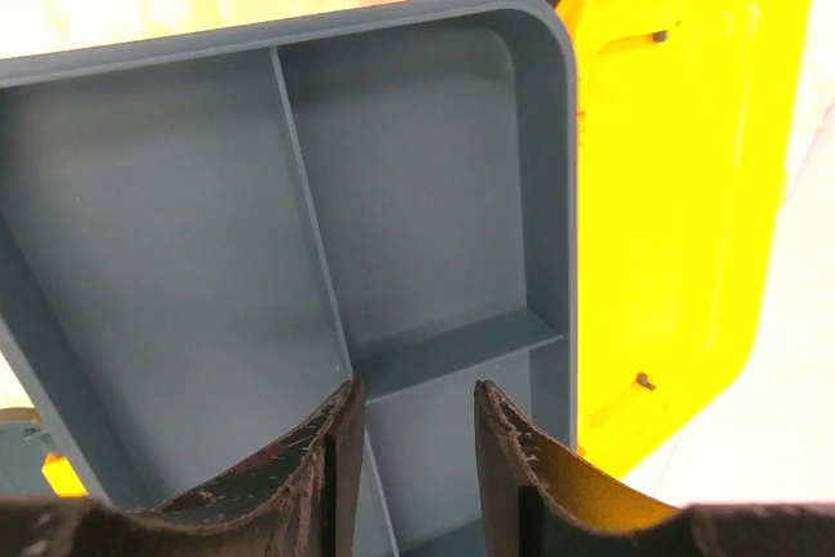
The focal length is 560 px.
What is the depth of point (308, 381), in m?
0.190
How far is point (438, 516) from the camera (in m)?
0.242
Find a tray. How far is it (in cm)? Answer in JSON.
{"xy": [245, 213], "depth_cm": 16.0}
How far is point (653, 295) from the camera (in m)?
0.292
